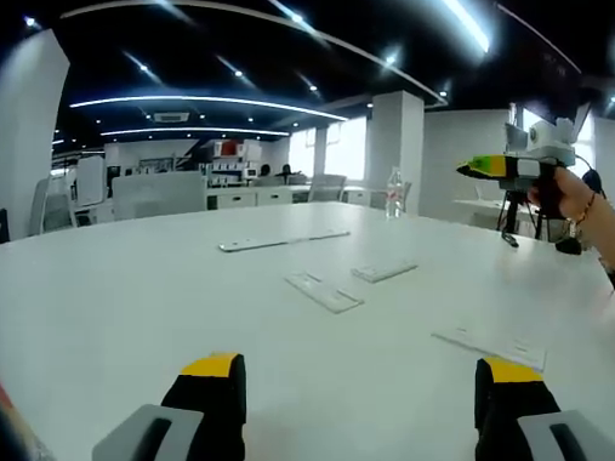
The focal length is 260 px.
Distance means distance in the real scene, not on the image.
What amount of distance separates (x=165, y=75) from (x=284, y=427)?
480.6 centimetres

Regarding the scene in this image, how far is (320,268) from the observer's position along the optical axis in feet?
1.212

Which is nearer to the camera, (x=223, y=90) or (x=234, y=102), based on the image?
(x=223, y=90)

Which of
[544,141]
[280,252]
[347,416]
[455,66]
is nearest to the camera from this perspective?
[347,416]

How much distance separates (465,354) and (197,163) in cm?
613.4

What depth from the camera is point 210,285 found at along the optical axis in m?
0.304

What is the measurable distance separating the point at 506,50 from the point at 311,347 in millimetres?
3567

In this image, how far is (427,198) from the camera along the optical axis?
4775 mm

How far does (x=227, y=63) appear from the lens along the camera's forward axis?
10.748 feet

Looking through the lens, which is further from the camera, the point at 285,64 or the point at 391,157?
the point at 391,157

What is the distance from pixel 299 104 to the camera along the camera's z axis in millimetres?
5248

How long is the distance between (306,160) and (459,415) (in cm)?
642.0

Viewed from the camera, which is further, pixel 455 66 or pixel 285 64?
pixel 285 64

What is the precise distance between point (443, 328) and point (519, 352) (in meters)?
0.080

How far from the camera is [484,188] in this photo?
3758mm

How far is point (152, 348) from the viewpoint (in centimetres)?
17.2

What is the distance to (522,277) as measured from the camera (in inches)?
11.85

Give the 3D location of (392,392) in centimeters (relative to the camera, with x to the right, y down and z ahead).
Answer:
(5.1, 10.6, 13.6)

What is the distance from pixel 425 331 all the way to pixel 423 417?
4.01 inches

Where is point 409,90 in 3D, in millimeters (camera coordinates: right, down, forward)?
(1747, -2602, 3920)

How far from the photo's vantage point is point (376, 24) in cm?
216.9

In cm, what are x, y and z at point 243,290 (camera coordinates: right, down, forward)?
(-7.8, 7.0, 29.4)

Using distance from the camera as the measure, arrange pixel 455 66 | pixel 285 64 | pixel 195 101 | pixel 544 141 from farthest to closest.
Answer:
pixel 195 101, pixel 285 64, pixel 455 66, pixel 544 141
